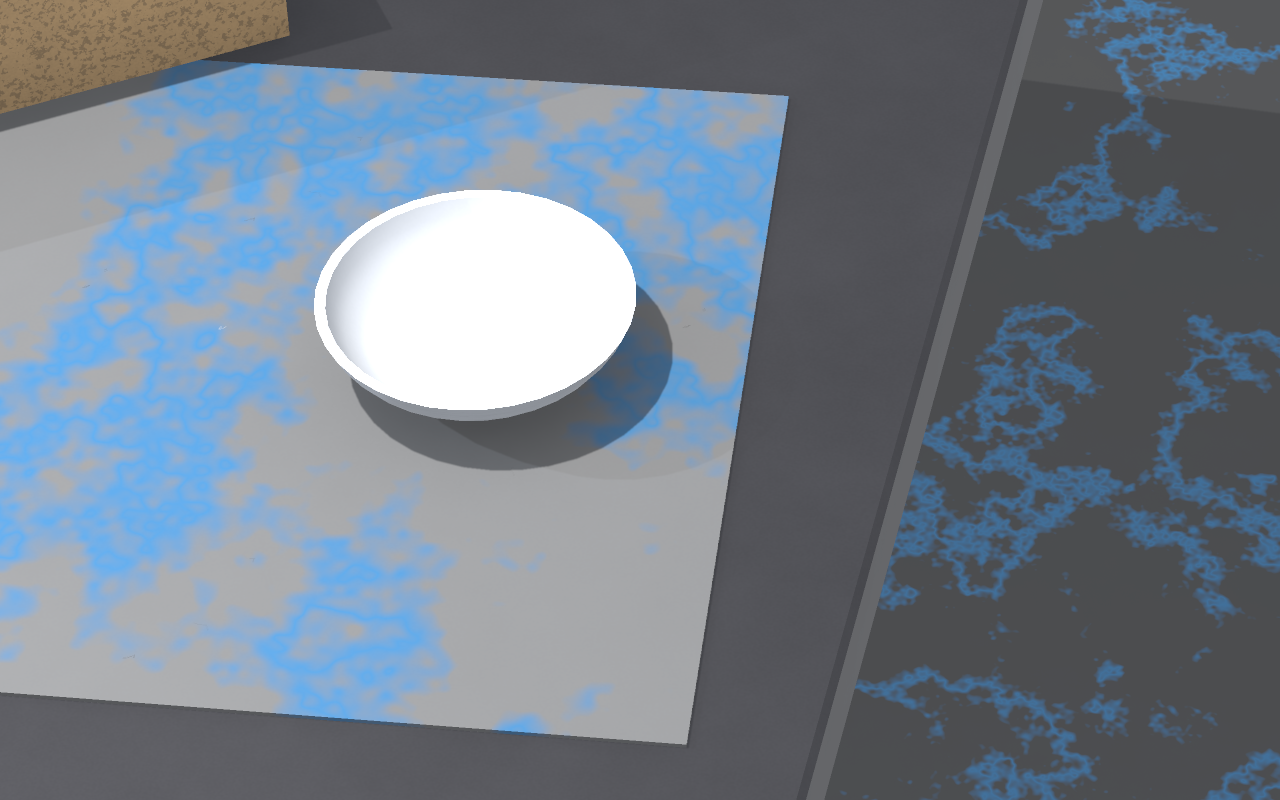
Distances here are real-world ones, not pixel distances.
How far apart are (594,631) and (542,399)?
0.07 meters

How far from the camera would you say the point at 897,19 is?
135.3 cm

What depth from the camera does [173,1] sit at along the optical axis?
4.360 ft

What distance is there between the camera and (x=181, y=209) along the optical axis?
1301 millimetres

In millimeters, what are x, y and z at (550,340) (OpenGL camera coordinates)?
(-24, 16, -1253)

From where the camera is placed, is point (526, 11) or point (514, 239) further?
point (526, 11)

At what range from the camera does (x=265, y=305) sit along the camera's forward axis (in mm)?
1272

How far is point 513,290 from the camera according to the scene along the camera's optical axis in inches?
49.89

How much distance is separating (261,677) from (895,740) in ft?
4.06

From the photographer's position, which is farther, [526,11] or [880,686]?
[880,686]

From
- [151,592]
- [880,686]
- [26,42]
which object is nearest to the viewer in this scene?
[151,592]

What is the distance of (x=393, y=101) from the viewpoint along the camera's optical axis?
4.367 feet

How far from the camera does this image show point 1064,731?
2.39 m

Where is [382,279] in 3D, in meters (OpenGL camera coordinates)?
(-0.069, 0.033, -1.264)

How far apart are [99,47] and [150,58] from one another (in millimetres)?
17

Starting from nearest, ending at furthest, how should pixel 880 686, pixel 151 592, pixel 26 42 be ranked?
pixel 151 592 → pixel 26 42 → pixel 880 686

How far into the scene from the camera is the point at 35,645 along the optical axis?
1.18 meters

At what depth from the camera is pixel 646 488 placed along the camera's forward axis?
47.94 inches

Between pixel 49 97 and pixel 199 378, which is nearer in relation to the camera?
pixel 199 378

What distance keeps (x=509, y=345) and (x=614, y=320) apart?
0.03m

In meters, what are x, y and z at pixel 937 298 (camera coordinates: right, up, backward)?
(0.081, 0.027, -1.269)

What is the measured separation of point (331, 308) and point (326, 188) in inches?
2.77

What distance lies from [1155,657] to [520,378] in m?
1.22
